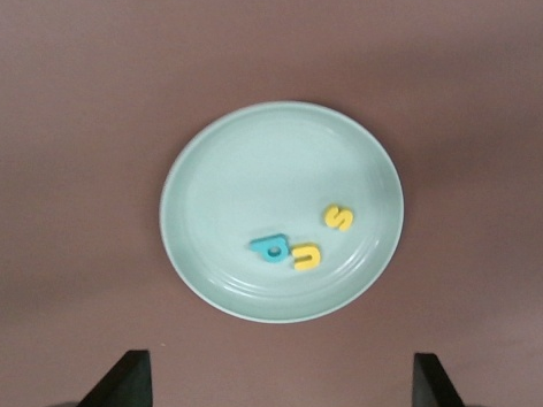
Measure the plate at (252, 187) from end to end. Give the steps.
Physical span ~ 19.6 cm
Edges: (160, 212), (403, 212)
Span in the image = 403 - 160 = 243 px
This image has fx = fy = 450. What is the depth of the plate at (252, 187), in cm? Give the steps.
Distance from the camera = focal length * physical span / span in the image = 450 * 19.6 / 243 = 36.3 cm
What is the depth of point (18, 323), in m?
0.396
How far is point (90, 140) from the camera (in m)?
0.342
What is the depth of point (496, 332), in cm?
47.3
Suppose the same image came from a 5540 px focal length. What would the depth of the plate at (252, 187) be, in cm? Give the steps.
Distance from the camera = focal length * physical span / span in the image = 5540 * 19.6 / 243 = 446.8 cm
